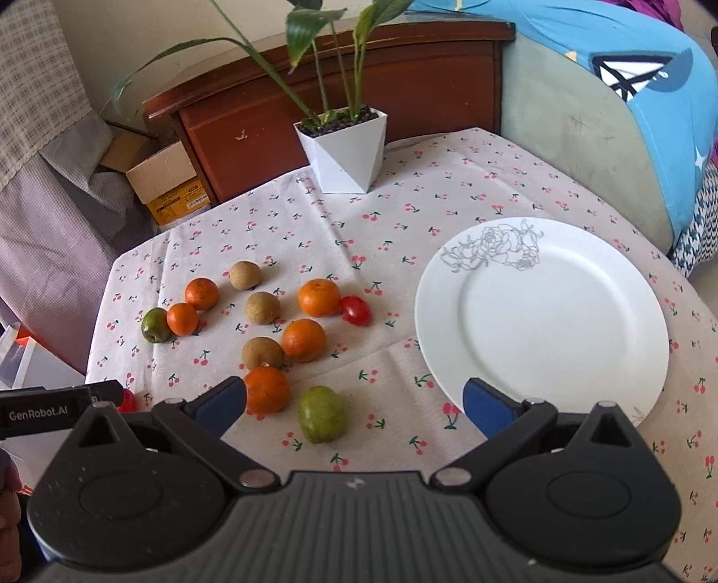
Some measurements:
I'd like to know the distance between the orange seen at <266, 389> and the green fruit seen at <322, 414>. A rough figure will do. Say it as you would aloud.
Four centimetres.
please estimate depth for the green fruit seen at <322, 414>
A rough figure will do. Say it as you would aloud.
Nineteen centimetres.
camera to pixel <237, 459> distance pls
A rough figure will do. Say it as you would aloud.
Six centimetres.
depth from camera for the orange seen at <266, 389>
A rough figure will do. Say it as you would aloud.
Twenty centimetres.
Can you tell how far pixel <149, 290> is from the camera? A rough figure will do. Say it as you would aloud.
Thirty-two centimetres.
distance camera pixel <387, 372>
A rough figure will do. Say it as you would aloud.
Twenty-two centimetres.
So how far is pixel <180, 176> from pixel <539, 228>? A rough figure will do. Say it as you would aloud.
Fifty-two centimetres.
